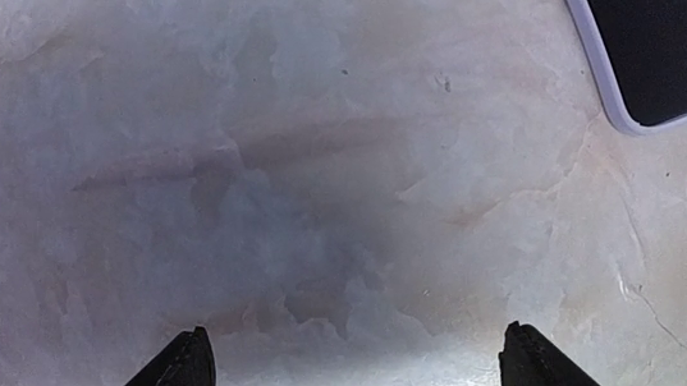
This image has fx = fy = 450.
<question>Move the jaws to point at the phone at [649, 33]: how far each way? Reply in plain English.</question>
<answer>The end effector points straight at the phone at [649, 33] after shifting 0.121 m to the right and 0.055 m up.</answer>
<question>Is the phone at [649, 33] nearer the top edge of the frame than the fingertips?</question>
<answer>Yes.</answer>
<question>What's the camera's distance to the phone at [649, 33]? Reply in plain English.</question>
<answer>From the viewpoint of this photo, the phone at [649, 33] is 0.154 m away.</answer>
